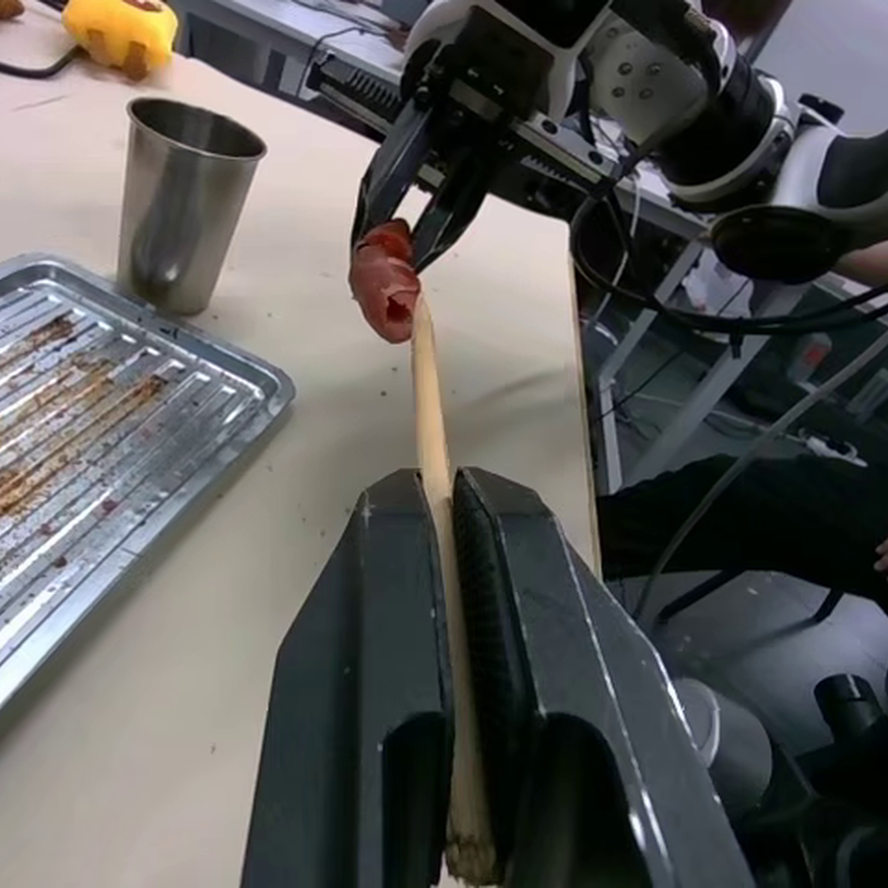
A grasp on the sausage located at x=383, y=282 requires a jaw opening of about 0.7 inches.
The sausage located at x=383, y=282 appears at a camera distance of 7.7 inches.
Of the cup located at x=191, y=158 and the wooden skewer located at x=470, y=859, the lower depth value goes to the wooden skewer.
